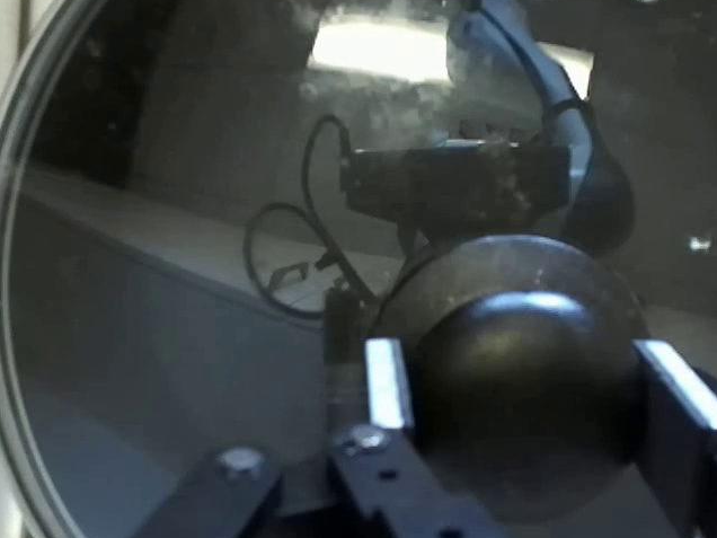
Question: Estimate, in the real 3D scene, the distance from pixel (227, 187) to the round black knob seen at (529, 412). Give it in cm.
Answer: 9.4 centimeters.

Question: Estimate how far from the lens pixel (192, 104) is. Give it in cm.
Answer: 20.1 centimeters.

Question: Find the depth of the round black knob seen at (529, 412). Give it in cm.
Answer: 15.3 centimeters.

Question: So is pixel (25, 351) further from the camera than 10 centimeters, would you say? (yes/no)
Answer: Yes.

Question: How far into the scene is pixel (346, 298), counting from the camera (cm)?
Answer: 20.4 centimeters.

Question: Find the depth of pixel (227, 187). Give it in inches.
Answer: 8.0 inches.

